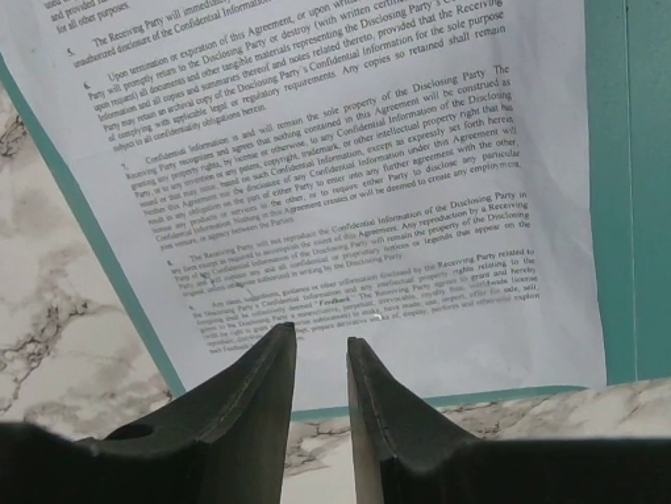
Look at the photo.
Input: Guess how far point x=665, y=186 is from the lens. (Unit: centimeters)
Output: ~19.3 centimeters
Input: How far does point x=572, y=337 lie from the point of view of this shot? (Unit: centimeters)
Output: ~22.5 centimeters
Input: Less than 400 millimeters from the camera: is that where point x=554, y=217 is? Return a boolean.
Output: true
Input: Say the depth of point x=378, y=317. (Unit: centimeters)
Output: ~23.8 centimeters
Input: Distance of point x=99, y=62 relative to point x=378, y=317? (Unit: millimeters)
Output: ~157 millimeters
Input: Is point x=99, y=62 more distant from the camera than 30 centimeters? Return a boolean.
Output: false
